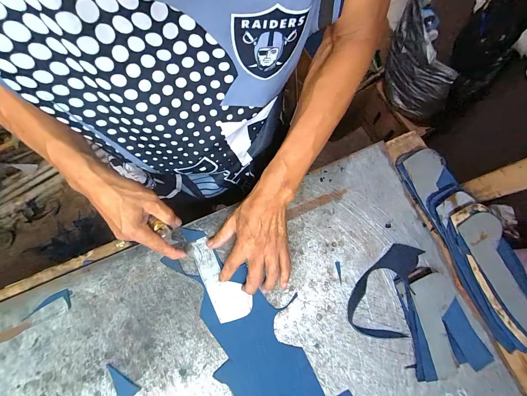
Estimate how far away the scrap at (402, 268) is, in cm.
36.2
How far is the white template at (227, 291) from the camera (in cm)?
37.9
